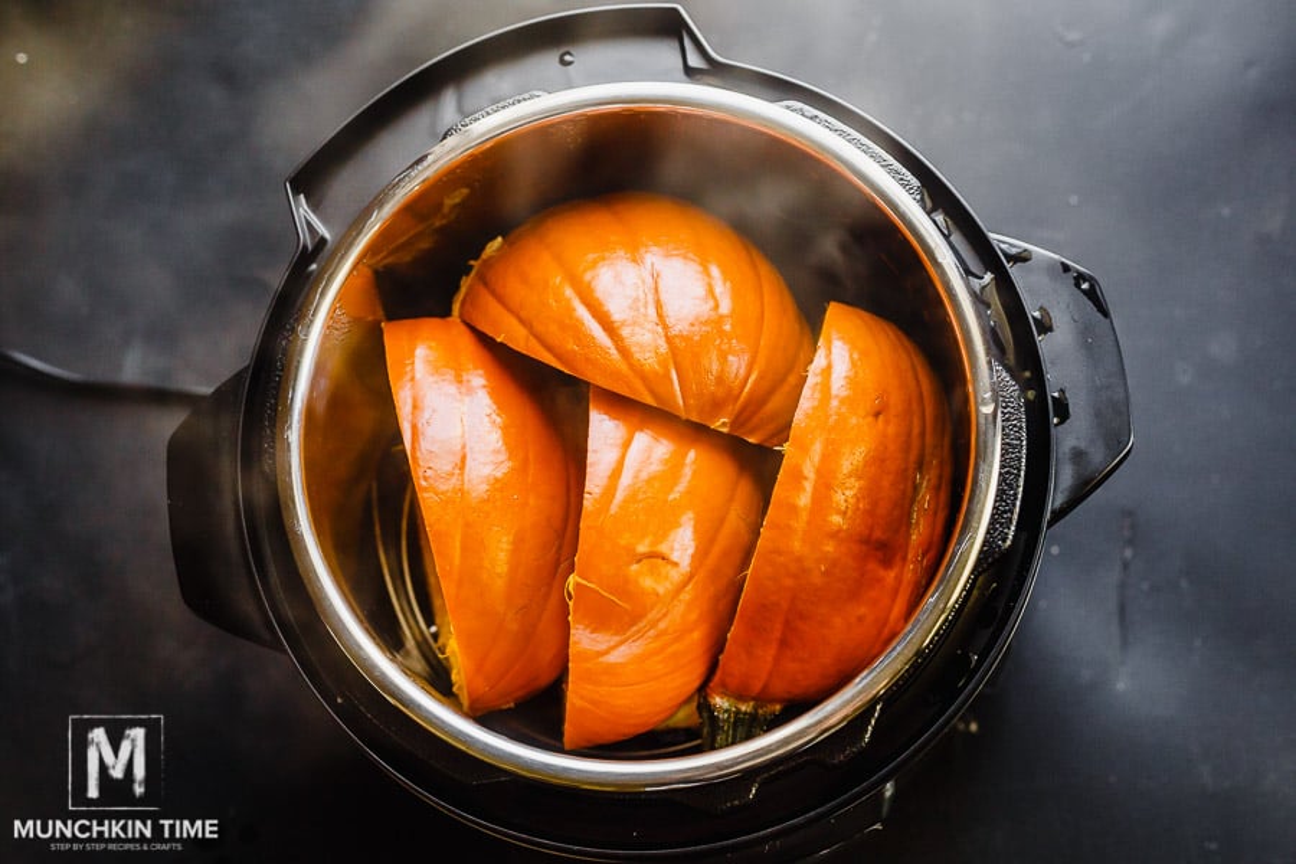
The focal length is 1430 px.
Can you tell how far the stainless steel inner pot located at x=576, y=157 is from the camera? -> From where the picture was taken, the stainless steel inner pot located at x=576, y=157 is about 0.51 m away.
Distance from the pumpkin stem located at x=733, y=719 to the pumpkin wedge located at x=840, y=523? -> The distance separating the pumpkin wedge located at x=840, y=523 and the pumpkin stem located at x=733, y=719 is roughly 0.09 m.
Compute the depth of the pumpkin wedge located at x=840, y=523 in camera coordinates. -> The camera sees the pumpkin wedge located at x=840, y=523 at a depth of 0.47 m.
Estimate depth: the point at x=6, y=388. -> The scene depth at the point at x=6, y=388 is 0.62 m.
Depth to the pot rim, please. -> Seen from the camera, the pot rim lies at a depth of 0.46 m.
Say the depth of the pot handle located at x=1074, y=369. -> The distance between the lens and the pot handle located at x=1074, y=369 is 0.50 m.
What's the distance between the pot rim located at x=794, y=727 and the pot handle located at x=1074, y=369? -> A string stretched from the pot rim located at x=794, y=727 to the pot handle located at x=1074, y=369 would measure 0.16 m.
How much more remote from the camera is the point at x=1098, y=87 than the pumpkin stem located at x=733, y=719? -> The additional distance from the camera to the point at x=1098, y=87, beyond the pumpkin stem located at x=733, y=719, is 0.09 m.
